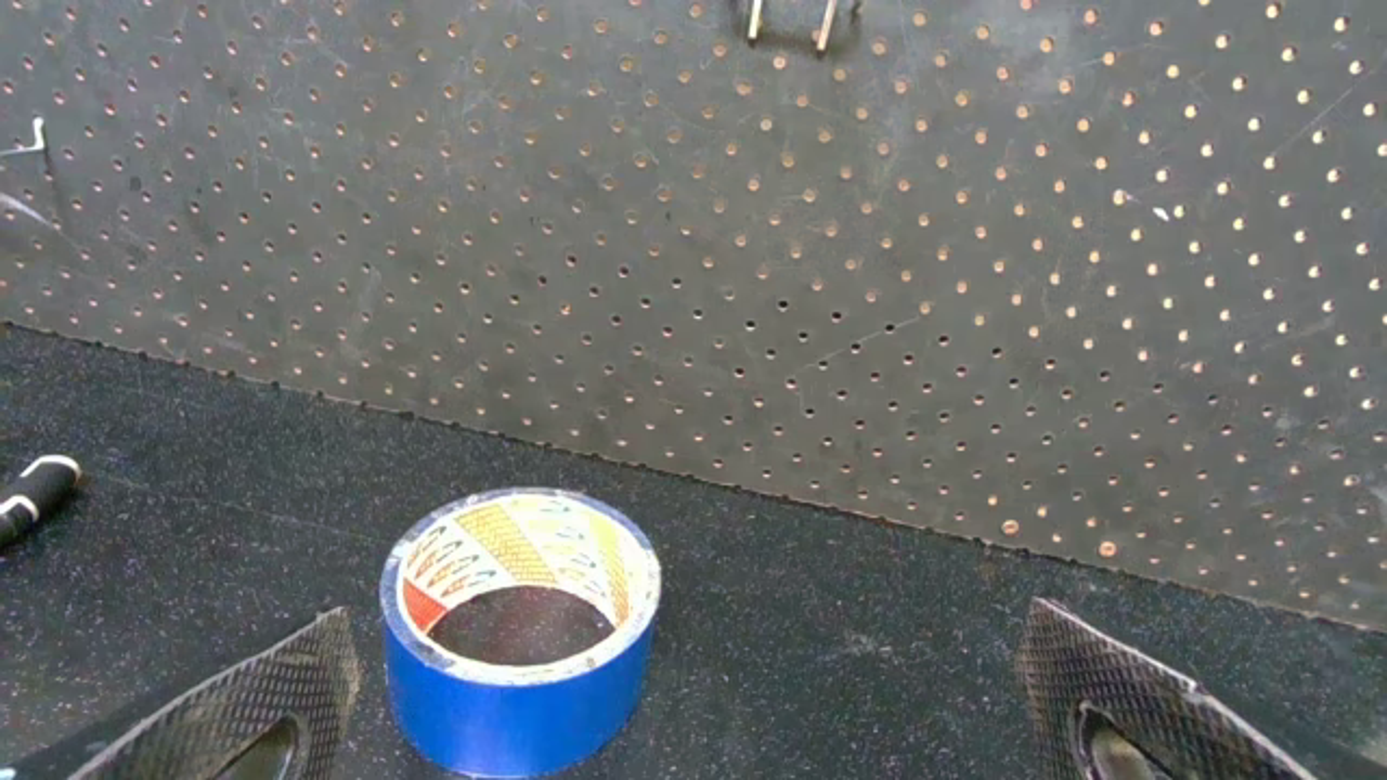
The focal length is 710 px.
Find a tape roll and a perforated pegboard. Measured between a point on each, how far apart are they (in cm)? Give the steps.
Tape roll: at (499, 722), depth ≈ 21.1 cm
Perforated pegboard: at (937, 278), depth ≈ 31.8 cm
Offset across the image ≈ 22.6 cm
Depth offset = 31.8 - 21.1 = 10.7 cm
Distance = √(offset across the image² + depth offset²) = √(22.6² + 10.7²) = 25.0 cm
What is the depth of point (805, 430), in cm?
35.8
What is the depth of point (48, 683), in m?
0.230
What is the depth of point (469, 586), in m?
0.271
